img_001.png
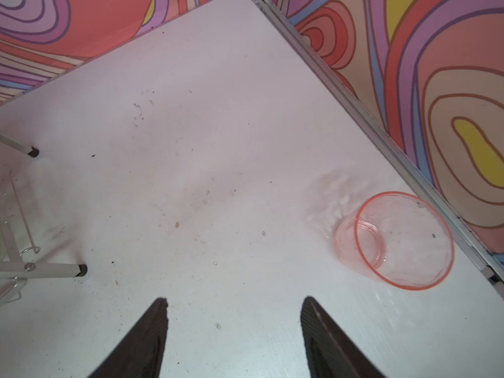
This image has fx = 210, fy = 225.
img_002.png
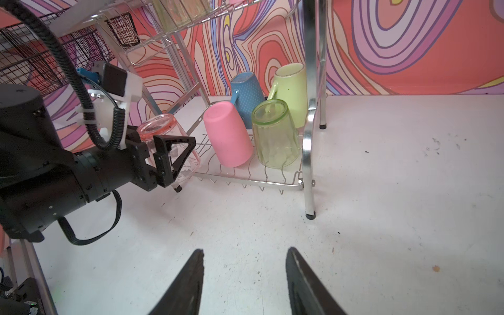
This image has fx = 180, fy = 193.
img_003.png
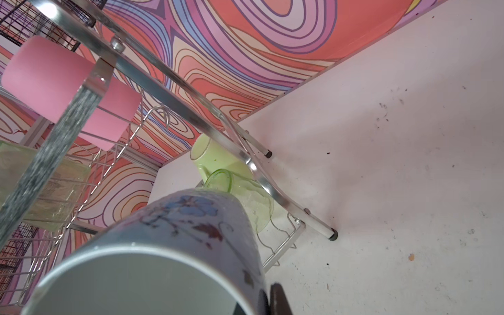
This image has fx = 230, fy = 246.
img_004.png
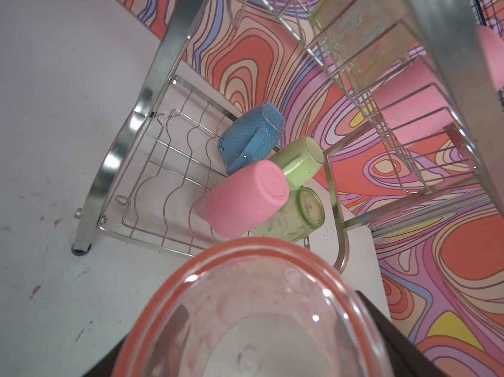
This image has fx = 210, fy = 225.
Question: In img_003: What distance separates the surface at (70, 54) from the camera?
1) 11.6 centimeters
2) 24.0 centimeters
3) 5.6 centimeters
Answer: 2) 24.0 centimeters

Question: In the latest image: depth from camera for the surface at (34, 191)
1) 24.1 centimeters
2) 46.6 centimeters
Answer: 1) 24.1 centimeters

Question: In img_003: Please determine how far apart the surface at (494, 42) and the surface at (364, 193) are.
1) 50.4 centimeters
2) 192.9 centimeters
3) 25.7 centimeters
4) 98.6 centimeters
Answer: 3) 25.7 centimeters

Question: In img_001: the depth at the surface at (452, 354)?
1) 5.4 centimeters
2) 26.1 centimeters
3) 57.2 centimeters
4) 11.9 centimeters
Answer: 2) 26.1 centimeters

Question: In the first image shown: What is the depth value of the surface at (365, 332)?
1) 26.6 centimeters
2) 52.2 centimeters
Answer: 1) 26.6 centimeters

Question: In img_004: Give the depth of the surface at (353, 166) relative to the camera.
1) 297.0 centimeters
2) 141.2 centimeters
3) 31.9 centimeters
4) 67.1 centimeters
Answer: 4) 67.1 centimeters

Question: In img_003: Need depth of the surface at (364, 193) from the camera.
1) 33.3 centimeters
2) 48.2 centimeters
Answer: 1) 33.3 centimeters

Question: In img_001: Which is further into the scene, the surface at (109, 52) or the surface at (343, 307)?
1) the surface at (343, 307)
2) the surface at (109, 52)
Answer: 2) the surface at (109, 52)

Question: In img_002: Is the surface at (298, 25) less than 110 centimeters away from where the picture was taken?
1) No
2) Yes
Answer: 2) Yes

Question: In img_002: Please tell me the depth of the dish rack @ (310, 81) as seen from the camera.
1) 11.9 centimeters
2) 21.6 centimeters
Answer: 2) 21.6 centimeters

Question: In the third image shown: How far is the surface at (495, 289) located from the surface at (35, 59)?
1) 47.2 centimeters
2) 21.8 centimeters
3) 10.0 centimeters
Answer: 1) 47.2 centimeters

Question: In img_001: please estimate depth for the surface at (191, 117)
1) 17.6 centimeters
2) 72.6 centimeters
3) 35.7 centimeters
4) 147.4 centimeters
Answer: 3) 35.7 centimeters

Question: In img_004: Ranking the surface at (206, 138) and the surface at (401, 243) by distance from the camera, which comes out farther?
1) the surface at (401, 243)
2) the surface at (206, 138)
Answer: 1) the surface at (401, 243)

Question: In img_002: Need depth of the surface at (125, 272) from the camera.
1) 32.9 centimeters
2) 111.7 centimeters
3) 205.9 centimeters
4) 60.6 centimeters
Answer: 1) 32.9 centimeters

